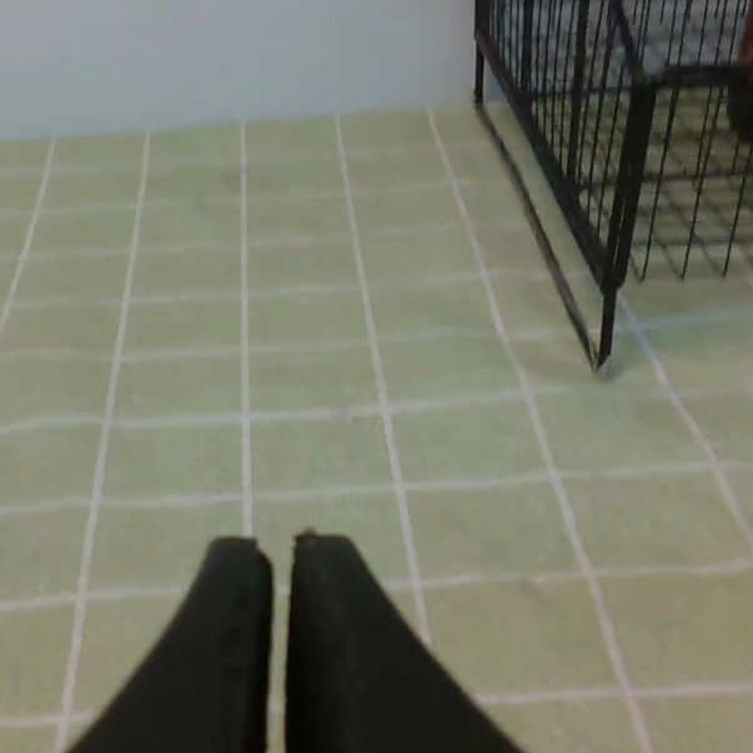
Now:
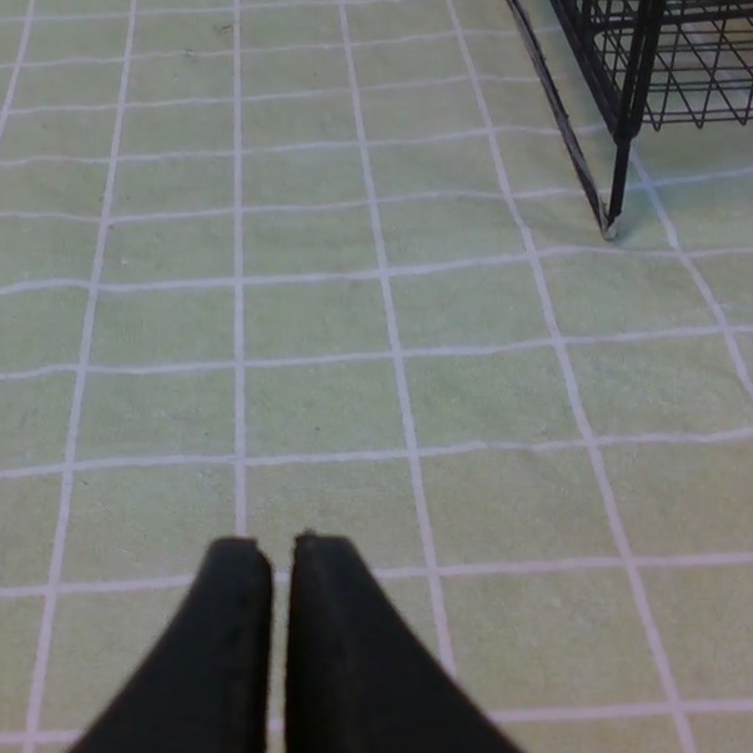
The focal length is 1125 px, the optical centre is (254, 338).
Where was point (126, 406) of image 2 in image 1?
[138, 538]
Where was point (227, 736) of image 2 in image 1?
on the gripper
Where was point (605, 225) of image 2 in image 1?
[596, 364]
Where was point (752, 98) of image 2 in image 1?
[730, 251]
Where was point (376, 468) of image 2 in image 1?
hidden
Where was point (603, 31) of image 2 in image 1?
[587, 191]
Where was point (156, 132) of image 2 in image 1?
[167, 276]
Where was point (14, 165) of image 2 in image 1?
[32, 306]
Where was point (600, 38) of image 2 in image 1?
[583, 197]
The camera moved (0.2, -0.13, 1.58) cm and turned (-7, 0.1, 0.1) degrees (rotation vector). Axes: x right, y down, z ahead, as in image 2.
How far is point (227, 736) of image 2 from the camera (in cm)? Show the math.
Match in image 1: it moves with the camera, so can't triangulate
Depth ≈ 7.8 cm
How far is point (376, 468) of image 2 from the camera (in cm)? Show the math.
Match in image 1: hidden, so can't triangulate
Depth ≈ 30.6 cm
